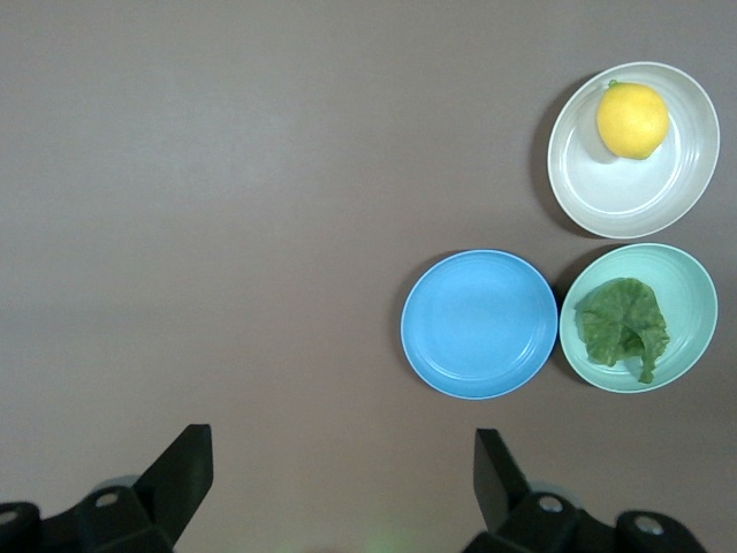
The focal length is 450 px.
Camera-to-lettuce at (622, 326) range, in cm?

56.8 cm

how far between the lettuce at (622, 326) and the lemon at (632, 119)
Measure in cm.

25.4 cm

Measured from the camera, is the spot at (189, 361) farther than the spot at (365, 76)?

yes

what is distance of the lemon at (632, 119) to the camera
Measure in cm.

46.8 cm

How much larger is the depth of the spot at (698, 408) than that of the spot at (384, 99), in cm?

8.2 cm

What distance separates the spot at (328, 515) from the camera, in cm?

65.2 cm

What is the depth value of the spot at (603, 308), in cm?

56.5 cm

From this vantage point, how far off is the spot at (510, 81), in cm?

52.1 cm

